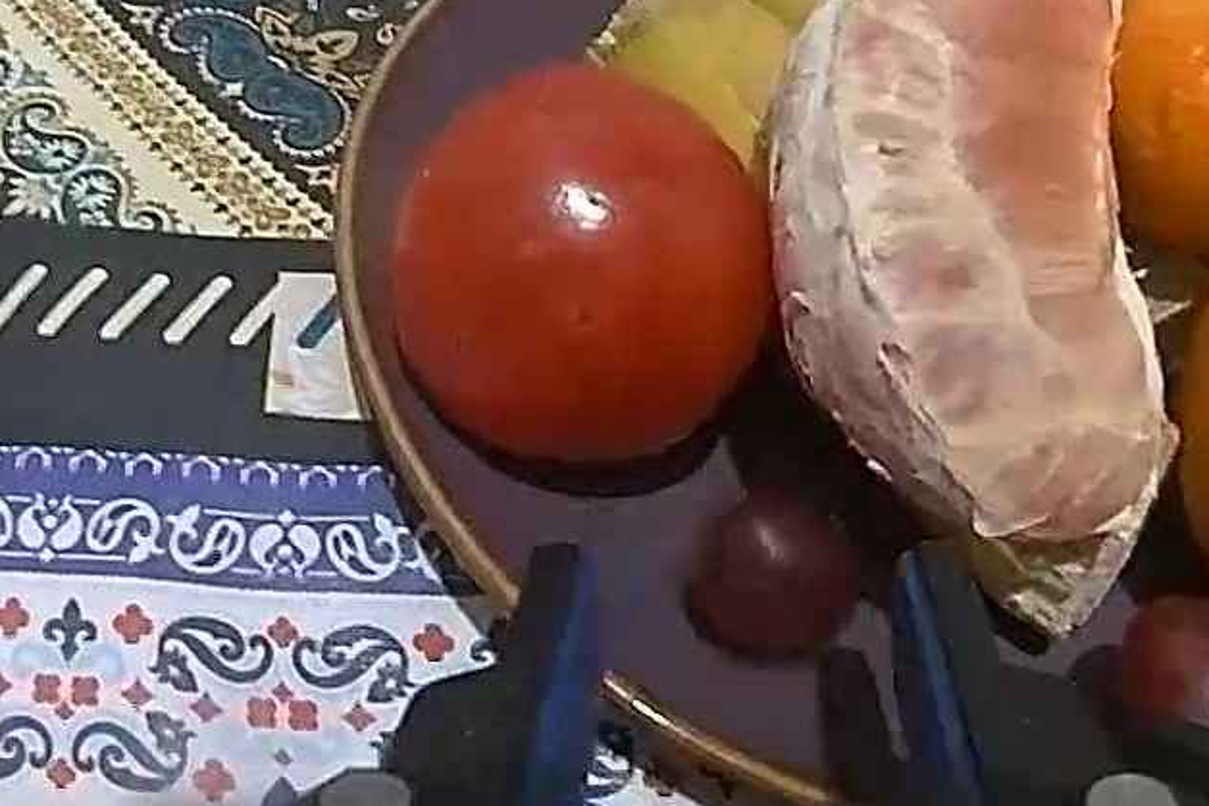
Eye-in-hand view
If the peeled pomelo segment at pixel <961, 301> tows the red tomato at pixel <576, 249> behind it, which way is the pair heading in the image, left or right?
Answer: right
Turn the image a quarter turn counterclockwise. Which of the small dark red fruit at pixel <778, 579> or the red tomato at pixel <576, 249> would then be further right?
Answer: the small dark red fruit
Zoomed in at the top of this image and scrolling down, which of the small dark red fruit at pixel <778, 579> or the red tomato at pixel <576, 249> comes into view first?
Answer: the red tomato
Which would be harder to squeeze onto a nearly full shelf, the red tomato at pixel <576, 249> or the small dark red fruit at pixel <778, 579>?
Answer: the red tomato
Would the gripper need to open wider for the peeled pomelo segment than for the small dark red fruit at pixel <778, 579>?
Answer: yes
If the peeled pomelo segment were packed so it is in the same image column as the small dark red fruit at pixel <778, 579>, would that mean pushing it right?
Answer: no
